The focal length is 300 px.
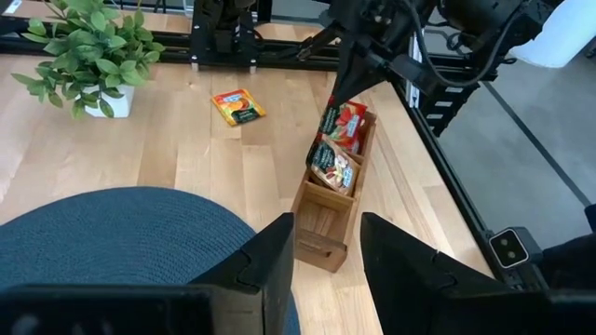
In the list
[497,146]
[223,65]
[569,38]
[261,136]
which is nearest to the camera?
[261,136]

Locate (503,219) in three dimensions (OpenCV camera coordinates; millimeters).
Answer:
(1053, 251, 1556)

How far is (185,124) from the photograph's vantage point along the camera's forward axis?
19.02 inches

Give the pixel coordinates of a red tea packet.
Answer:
(345, 122)

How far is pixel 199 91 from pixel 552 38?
11.171 feet

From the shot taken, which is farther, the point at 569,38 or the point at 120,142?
the point at 569,38

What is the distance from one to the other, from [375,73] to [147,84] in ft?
1.284

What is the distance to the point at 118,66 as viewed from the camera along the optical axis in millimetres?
389

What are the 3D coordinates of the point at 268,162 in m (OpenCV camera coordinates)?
(-0.050, -0.013, 0.466)

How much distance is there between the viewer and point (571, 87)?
2.645 meters

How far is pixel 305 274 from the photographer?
0.371 m

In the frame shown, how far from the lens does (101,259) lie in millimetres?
336

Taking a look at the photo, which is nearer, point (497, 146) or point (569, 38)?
point (497, 146)

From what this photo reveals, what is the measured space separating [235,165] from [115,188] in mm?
160

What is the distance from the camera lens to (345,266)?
38.7 centimetres

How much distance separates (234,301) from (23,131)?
541 millimetres

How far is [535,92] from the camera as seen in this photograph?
246.6 centimetres

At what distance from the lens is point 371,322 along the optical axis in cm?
35.1
